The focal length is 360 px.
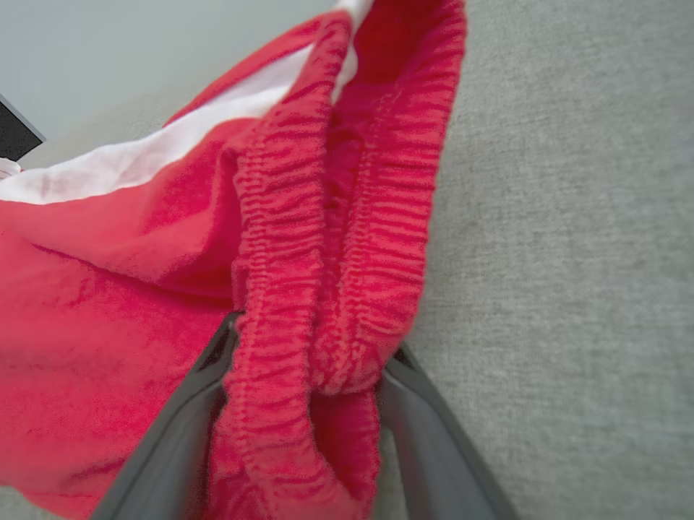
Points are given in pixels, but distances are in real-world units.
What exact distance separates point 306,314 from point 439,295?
36 millimetres

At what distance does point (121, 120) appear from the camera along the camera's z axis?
30.4cm

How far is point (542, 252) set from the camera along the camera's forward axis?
9.4 centimetres

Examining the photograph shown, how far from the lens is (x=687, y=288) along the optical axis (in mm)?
80

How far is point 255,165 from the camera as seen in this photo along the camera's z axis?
3.11 inches

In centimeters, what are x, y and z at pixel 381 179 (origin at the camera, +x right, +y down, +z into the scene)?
(0.8, -2.0, 8.9)

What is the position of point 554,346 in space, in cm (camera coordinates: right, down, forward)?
(4.3, 1.8, 8.1)

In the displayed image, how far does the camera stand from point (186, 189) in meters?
0.107

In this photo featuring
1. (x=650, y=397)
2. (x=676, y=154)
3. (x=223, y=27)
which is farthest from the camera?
(x=223, y=27)

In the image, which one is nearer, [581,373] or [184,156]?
[581,373]

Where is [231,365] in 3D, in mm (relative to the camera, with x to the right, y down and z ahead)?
(-26, 24, 79)

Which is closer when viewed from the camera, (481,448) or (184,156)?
(481,448)

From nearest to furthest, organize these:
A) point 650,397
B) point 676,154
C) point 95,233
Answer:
point 650,397, point 676,154, point 95,233

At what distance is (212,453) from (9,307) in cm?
12.6

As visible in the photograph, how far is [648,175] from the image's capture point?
0.098 meters

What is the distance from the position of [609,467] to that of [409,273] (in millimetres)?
49

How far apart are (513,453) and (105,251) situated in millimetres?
129

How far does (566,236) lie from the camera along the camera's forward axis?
0.310ft

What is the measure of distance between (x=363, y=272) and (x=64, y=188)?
0.522 ft

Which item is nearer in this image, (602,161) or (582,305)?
(582,305)

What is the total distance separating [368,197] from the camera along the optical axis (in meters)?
0.090

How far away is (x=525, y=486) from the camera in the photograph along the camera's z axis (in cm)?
6.9
